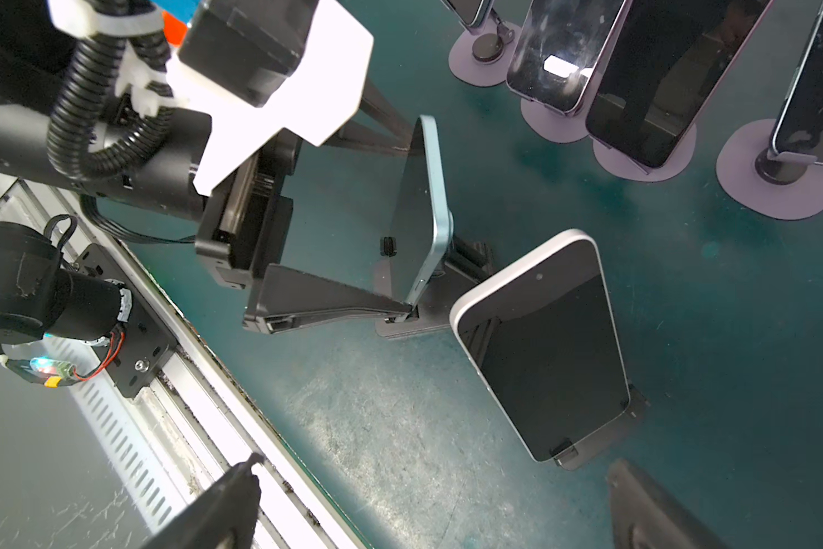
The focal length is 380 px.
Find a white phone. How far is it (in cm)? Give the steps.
Location: (534, 320)
Endpoints: (489, 390), (611, 312)
Apparent size = sqrt((611 - 489)**2 + (390 - 312)**2) = 145 px
Physical size ~ 7.1 cm
Distance = focal length * physical size / apparent size = 380 * 7.1 / 145 = 18.6 cm
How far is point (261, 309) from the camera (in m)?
0.16
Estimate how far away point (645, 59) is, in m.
0.26
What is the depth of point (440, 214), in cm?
17.0
